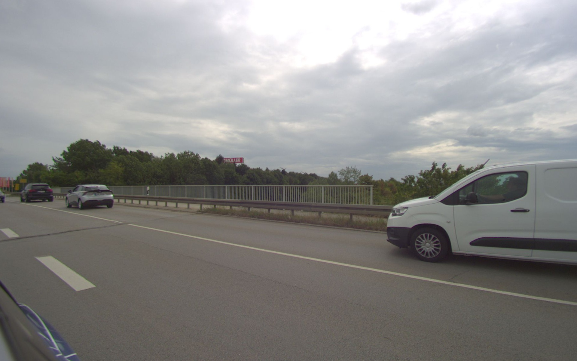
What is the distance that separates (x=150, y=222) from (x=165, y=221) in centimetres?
55

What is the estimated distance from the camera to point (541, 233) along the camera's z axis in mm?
4622

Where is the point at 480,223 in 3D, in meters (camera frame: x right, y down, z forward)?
(3.31, 0.72, 5.04)

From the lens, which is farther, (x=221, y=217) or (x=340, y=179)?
(x=340, y=179)

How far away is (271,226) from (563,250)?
25.1 feet

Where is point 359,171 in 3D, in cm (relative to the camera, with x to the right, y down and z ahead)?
(1134, -111, 4516)

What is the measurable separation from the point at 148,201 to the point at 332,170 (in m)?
30.0

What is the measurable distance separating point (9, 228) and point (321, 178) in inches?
1261

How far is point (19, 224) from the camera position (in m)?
11.5

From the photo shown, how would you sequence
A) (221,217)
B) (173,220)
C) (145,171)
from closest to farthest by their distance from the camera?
(173,220) < (221,217) < (145,171)

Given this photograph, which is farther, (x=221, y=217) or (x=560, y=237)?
(x=221, y=217)

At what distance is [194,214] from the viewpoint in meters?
14.4

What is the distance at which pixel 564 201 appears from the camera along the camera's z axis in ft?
15.4

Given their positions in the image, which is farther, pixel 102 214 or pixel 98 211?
pixel 98 211

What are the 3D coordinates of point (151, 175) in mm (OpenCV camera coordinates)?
(-29907, -926, 67444)

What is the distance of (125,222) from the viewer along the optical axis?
1175cm

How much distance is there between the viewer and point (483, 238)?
4971mm

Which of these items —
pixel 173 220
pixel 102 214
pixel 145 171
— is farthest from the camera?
pixel 145 171

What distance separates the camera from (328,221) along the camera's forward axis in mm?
10514

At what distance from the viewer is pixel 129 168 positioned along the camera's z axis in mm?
68790

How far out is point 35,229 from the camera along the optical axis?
34.0 feet

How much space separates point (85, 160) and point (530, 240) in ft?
267

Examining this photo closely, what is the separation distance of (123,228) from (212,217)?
379cm
